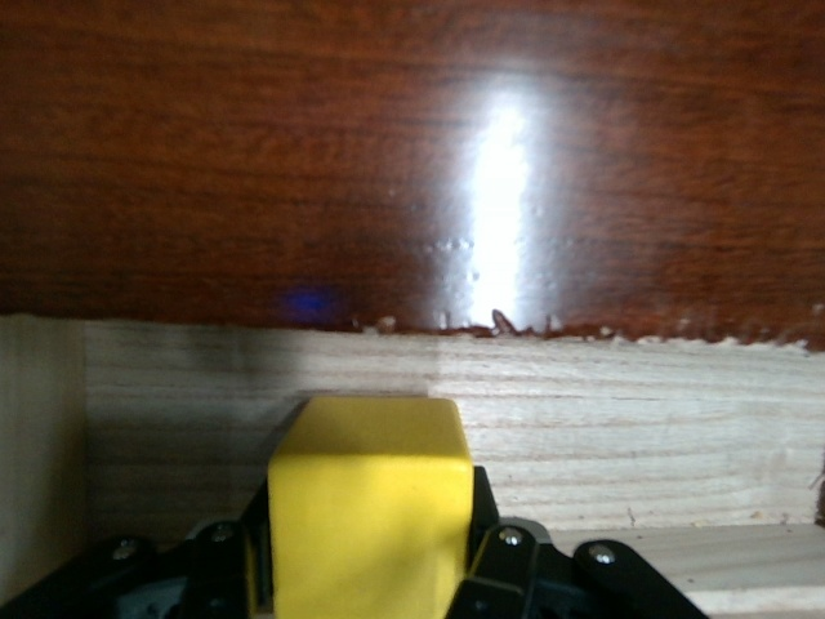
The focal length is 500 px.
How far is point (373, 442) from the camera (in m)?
0.137
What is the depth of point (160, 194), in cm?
8.6
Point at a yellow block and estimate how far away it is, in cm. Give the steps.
Location: (370, 473)
Endpoints: (270, 508), (471, 508)
Size in the image = 471 - 270 = 201 px
True size ≈ 5.1 cm
Depth = focal length * true size / size in the image = 500 * 5.1 / 201 = 12.7 cm
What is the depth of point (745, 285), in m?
0.102
